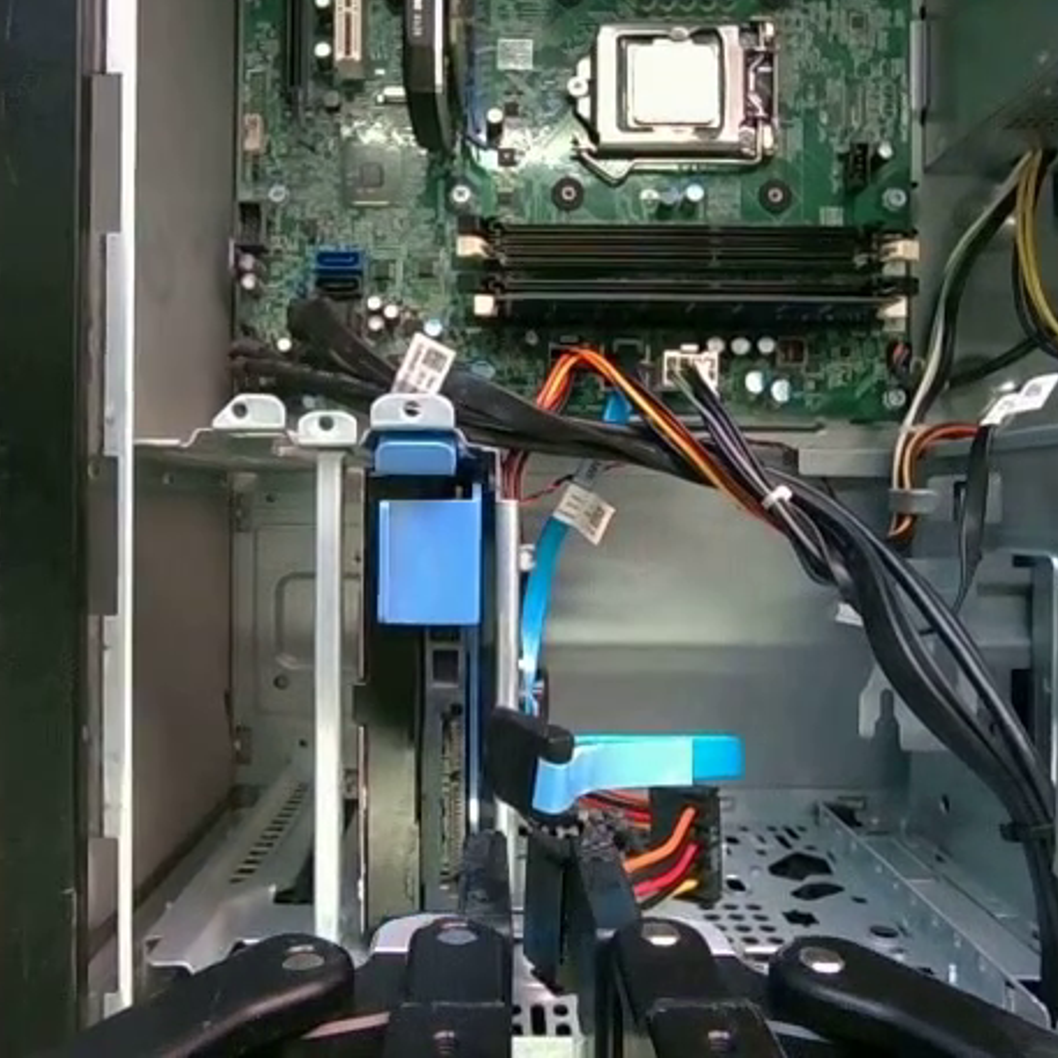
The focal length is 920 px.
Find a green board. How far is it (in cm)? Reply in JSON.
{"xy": [334, 165], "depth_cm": 33.1}
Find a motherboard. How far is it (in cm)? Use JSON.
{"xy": [524, 153], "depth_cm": 33.1}
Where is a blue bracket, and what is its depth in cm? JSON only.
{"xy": [607, 762], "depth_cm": 15.7}
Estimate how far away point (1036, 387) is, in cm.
25.7
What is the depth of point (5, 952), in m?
0.175
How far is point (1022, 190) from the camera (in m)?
0.314
